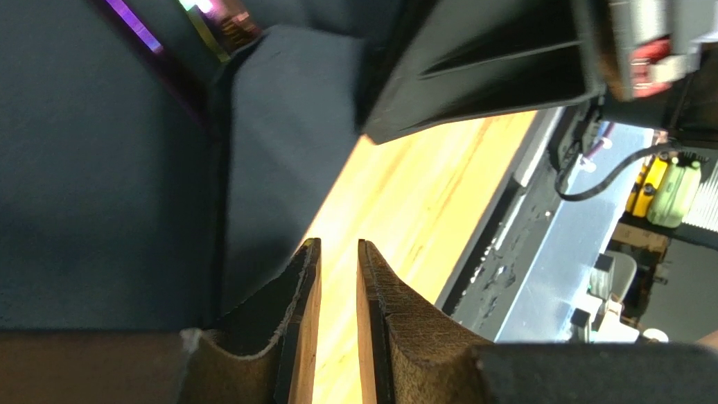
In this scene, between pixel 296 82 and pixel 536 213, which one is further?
pixel 536 213

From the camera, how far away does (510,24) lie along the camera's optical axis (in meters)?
0.14

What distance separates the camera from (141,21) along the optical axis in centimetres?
10.5

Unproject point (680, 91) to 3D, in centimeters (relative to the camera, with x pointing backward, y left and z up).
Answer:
(-37.8, -26.5, 9.2)

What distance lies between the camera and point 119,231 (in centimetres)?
11.7

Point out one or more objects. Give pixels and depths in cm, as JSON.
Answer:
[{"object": "napkin", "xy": [16, 147], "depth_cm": 9.3}]

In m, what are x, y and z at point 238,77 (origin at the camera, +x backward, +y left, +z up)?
(-0.122, 0.033, 0.034)

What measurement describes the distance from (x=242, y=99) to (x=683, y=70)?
0.404 ft

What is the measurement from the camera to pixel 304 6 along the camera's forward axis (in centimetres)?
14.2

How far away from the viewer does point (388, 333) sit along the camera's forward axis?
0.250 feet

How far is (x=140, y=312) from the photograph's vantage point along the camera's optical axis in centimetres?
13.0

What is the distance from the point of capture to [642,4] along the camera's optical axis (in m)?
0.11

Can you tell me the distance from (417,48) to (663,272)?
449.7 cm

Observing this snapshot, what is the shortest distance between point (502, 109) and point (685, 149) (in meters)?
0.31

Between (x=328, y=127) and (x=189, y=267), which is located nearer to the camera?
(x=189, y=267)

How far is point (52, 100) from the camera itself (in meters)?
0.10

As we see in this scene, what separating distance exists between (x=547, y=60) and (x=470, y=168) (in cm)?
13.6

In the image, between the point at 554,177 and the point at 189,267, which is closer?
the point at 189,267
